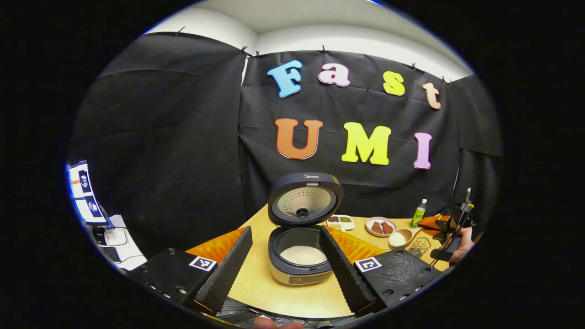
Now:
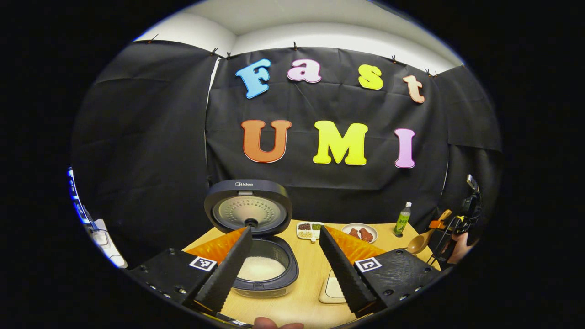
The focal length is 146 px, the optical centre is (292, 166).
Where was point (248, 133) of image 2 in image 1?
[281, 131]
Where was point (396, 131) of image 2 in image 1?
[416, 135]
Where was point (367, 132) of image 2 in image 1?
[390, 135]
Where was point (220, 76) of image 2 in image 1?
[251, 74]
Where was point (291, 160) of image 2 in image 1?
[322, 158]
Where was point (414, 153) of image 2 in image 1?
[430, 155]
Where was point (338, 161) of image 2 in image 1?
[364, 160]
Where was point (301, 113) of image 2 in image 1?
[332, 114]
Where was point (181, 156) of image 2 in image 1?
[214, 151]
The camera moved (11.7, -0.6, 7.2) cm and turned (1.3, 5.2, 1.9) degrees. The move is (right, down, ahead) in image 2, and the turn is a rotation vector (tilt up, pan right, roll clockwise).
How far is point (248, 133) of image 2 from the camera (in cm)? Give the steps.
Match in image 1: (281, 131)
Lens distortion: too large to triangulate
Estimated depth ≈ 90.5 cm
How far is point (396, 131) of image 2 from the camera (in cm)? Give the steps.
Match in image 1: (416, 135)
Lens distortion: too large to triangulate
Estimated depth ≈ 71.0 cm
